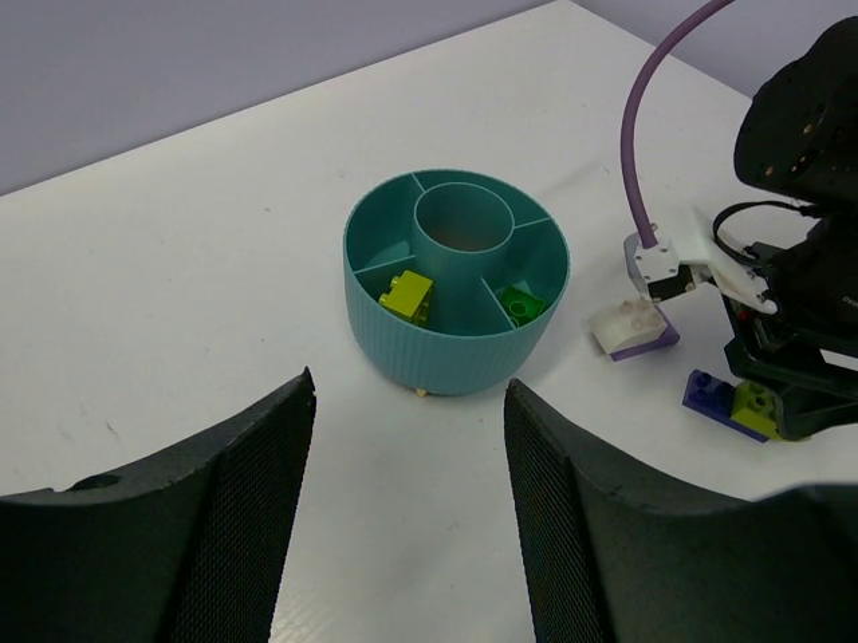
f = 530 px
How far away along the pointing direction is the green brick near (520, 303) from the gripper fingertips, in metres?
0.172 metres

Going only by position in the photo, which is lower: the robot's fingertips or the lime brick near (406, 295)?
the robot's fingertips

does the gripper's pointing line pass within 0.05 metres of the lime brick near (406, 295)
no

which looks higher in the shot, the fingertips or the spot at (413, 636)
the fingertips

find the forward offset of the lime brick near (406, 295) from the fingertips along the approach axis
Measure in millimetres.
136 millimetres

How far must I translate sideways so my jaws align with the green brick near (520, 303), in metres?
right 0.071 metres

